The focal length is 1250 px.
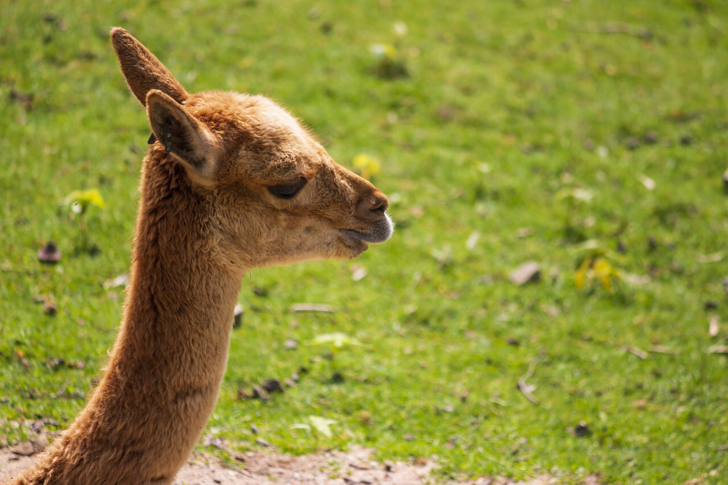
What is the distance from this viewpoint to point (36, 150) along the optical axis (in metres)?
11.0

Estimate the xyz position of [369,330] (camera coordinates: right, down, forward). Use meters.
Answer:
(0.05, 0.69, 9.83)

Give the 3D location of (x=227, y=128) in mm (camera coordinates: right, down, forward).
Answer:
(-542, -455, 4988)

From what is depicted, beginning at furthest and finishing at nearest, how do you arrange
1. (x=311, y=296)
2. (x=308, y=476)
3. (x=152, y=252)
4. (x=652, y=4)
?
1. (x=652, y=4)
2. (x=311, y=296)
3. (x=308, y=476)
4. (x=152, y=252)

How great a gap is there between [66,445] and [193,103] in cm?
148

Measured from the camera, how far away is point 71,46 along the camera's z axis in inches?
534

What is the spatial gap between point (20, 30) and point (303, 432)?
24.1 feet

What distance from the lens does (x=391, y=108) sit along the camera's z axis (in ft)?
50.2

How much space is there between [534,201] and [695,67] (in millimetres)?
5890

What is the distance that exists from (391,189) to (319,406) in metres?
5.05

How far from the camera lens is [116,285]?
9.09 m

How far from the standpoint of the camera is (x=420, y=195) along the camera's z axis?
13.1 metres

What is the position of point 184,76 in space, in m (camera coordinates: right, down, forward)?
(-1.95, -1.80, 13.61)

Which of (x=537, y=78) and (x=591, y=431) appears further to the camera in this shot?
(x=537, y=78)

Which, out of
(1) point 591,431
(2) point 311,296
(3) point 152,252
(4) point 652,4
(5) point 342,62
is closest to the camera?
(3) point 152,252

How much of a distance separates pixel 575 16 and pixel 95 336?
43.6ft

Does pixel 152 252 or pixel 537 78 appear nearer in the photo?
pixel 152 252

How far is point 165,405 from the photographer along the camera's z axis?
493 cm

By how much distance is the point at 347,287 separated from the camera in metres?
10.6

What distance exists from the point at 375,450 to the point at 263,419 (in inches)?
28.3

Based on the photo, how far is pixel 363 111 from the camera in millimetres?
14781

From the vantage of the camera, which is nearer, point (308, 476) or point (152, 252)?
point (152, 252)

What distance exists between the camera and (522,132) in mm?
15242
